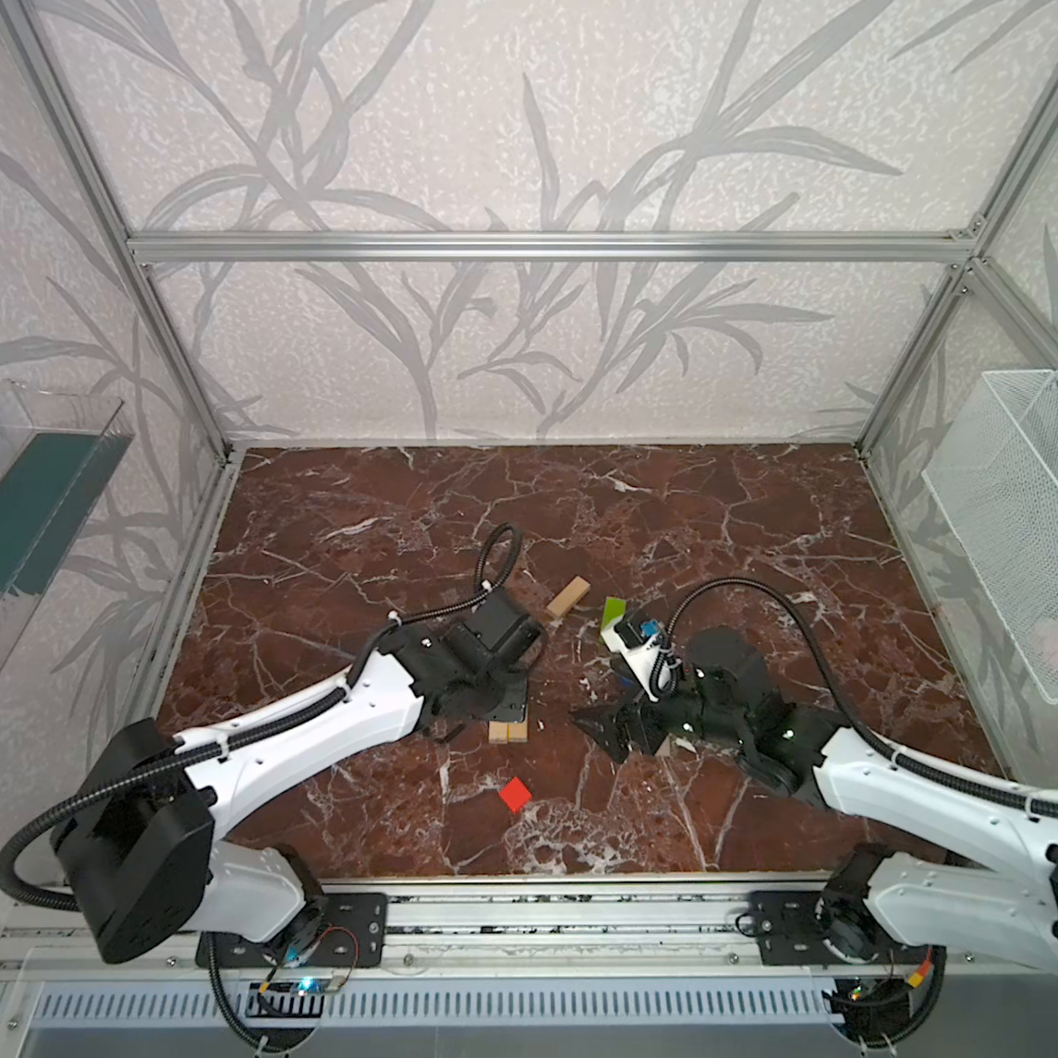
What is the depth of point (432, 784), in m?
0.858
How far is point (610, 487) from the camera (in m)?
1.185
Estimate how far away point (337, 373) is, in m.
1.166
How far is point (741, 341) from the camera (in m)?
1.133
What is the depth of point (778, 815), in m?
0.840
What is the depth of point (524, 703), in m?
0.731
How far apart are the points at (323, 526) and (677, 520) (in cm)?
58.9
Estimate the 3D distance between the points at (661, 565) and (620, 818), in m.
0.389
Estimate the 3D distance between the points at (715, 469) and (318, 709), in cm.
89.1
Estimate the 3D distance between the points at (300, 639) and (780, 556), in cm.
75.2
